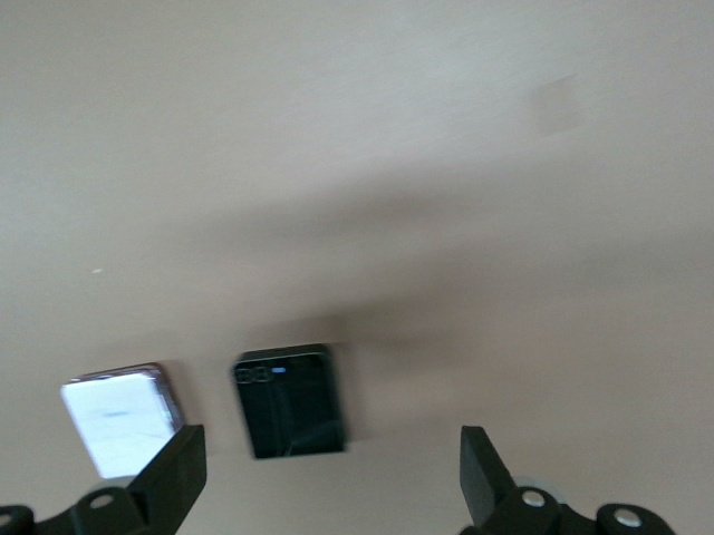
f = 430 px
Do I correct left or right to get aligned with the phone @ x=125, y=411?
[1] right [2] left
[2]
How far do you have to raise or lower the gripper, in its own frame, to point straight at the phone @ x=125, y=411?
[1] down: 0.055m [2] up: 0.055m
[1]
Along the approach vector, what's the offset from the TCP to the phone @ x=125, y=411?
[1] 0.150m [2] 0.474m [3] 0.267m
[1]
